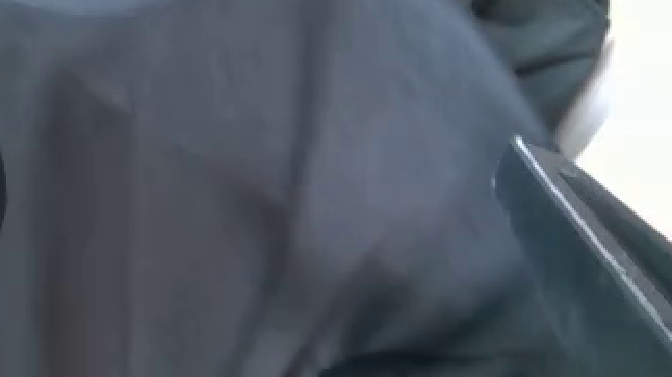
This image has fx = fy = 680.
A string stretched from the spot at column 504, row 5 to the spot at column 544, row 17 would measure three centimetres.
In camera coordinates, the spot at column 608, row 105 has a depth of fifty-three centimetres.
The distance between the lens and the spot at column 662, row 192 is fifty-six centimetres.
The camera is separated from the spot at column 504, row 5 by fifty centimetres.
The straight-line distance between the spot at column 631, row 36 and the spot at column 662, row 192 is thirteen centimetres.
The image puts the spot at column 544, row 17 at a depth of fifty-one centimetres.
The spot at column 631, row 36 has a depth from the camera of fifty centimetres.
